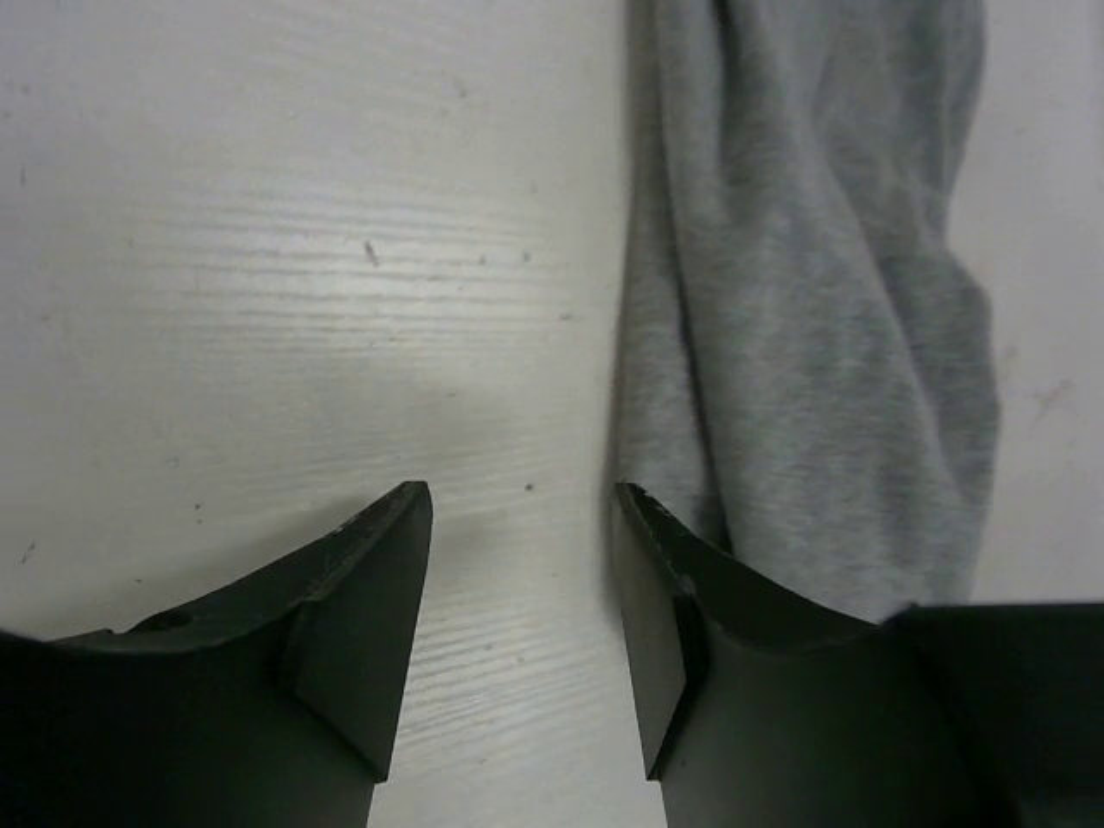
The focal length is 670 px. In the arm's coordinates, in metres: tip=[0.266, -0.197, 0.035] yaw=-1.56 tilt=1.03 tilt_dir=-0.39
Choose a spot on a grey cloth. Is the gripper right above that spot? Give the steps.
Grey cloth: at (806, 418)
Where the gripper would land: (465, 492)
Offset right in the image ≈ 0.109 m
Offset up in the image ≈ 0.020 m
Image right, in the arm's axes = (cos(yaw), sin(yaw)) = (cos(-1.56), sin(-1.56)) = (0.011, -1.000)
Image up, in the arm's axes = (-sin(yaw), cos(yaw)) = (1.000, 0.011)
Move = offset right · image right + offset up · image up = 0.109 · (0.011, -1.000) + 0.020 · (1.000, 0.011) = (0.021, -0.109) m
New position = tip + move = (0.266, -0.197) + (0.021, -0.109) = (0.287, -0.306) m
Length of the move = √(0.021² + (-0.109)²) = 0.111 m
Lined up (within 0.02 m)? 0.111 ≥ 0.02, so no
